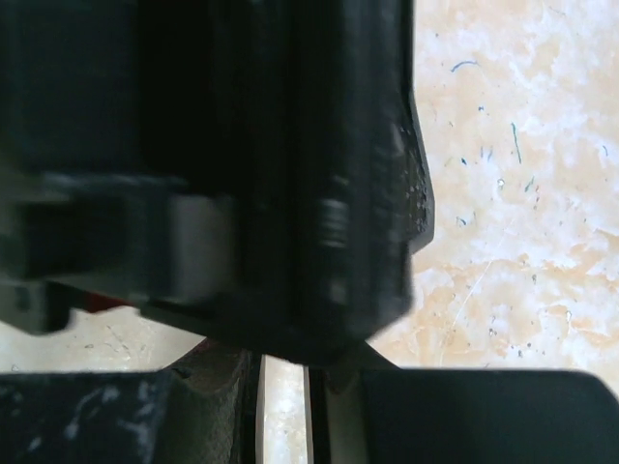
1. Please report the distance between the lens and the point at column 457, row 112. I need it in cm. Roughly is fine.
24 cm
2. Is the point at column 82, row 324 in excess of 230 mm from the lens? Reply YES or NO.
NO
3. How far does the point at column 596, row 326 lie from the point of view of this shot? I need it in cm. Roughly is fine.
24 cm
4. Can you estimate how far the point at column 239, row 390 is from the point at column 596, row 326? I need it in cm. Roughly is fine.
25 cm
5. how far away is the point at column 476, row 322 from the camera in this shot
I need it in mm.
223 mm
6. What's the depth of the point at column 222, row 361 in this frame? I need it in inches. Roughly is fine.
3 in
